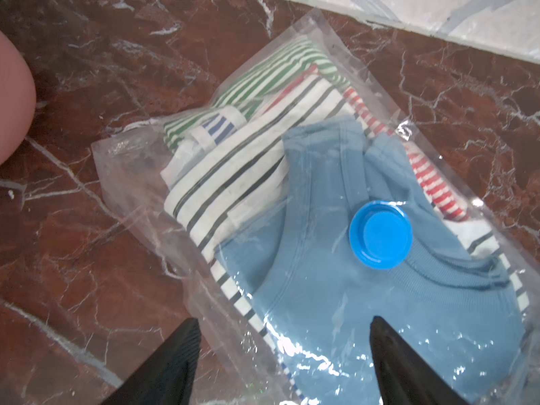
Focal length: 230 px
closer one? the point at (148, 157) / the point at (328, 147)
Options: the point at (148, 157) | the point at (328, 147)
the point at (328, 147)
Estimate the distance between the camera and the point at (39, 210).
Options: 54 mm | 26 mm | 111 mm | 231 mm
231 mm
Please report the distance between the lens and the point at (234, 182).
Options: 202 mm | 383 mm
202 mm
So how far away from us is the point at (371, 199) in this picture?
Options: 392 mm | 190 mm
190 mm
How far does the point at (237, 64) lie from the point of view of this shot?
Options: 494 mm | 142 mm | 265 mm
265 mm
Give me the range from the camera to the point at (185, 154).
Options: 213 mm | 356 mm
213 mm
